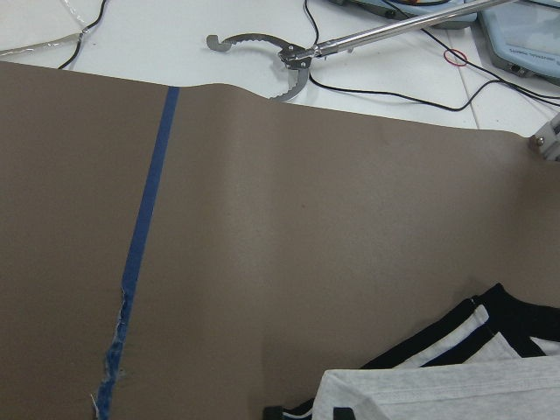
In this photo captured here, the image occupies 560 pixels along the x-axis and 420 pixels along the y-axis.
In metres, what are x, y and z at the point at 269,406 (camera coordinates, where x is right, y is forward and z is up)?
(-0.007, 0.250, -0.119)

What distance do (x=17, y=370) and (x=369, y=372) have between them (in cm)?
20.8

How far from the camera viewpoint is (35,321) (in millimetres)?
251

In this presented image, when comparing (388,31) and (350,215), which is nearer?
(350,215)

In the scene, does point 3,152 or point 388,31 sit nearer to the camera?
point 3,152

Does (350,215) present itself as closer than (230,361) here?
No

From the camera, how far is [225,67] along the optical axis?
561 millimetres

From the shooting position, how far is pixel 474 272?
0.329 meters

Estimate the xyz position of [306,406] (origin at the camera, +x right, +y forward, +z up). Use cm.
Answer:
(1.6, 25.2, -12.0)

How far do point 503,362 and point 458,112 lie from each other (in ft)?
1.373

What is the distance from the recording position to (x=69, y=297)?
0.862 ft

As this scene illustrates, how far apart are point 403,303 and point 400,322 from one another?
0.051 ft

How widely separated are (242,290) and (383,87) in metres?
0.431

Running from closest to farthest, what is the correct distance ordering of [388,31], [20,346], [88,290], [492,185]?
[20,346], [88,290], [492,185], [388,31]

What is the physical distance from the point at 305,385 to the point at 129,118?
0.256m

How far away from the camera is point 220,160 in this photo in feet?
1.121

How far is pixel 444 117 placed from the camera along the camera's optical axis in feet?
1.928

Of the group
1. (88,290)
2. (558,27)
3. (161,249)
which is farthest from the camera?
(558,27)

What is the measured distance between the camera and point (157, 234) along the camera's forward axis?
297mm

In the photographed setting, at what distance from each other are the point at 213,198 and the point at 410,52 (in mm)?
492

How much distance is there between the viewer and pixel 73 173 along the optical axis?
0.311 metres

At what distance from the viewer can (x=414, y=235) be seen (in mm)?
337

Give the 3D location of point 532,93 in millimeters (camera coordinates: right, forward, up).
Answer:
(407, 654, 192)
